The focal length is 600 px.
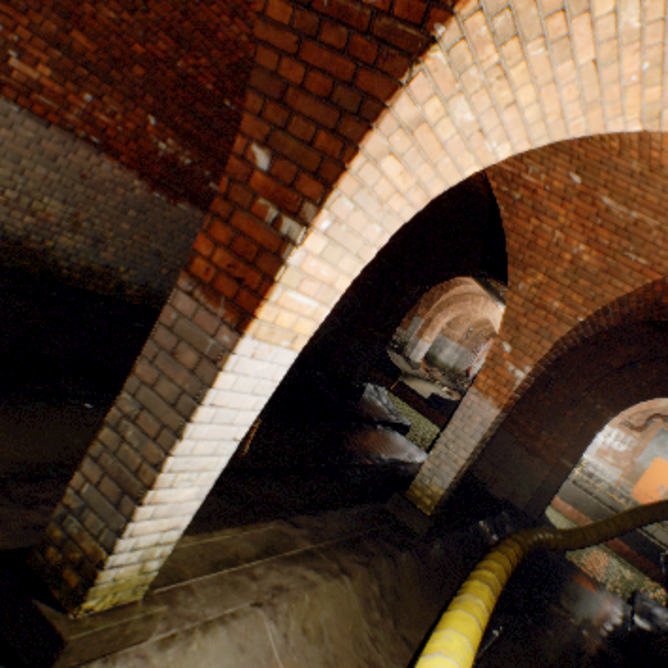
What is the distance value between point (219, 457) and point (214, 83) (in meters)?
5.93

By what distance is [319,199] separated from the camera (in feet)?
8.49

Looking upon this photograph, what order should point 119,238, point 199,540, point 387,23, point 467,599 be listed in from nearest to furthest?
point 387,23 → point 199,540 → point 467,599 → point 119,238

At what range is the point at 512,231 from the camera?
6776 mm

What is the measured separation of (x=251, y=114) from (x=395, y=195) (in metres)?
0.71

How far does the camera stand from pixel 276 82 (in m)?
2.73

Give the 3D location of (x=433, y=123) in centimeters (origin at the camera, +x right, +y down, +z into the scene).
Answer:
(44, -88, 260)

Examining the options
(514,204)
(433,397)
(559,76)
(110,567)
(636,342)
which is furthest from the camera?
(433,397)

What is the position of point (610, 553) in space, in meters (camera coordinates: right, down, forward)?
(10.57, 8.40, 21.15)

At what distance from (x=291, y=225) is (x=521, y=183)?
4.47m

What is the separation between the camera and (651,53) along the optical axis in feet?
8.44

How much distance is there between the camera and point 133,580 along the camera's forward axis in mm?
3124

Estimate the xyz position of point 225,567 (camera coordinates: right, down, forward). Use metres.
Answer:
(-0.76, 1.70, 4.38)

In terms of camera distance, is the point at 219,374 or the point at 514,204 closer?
the point at 219,374

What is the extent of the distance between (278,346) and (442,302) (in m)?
26.3

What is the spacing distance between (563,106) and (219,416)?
2179 millimetres

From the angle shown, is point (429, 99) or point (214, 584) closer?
point (429, 99)

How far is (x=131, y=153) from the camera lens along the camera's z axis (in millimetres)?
7815

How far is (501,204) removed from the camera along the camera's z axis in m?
6.74

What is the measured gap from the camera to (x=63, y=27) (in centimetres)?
653

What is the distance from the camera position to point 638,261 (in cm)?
579

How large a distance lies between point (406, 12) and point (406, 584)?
534 centimetres

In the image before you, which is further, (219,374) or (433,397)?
(433,397)
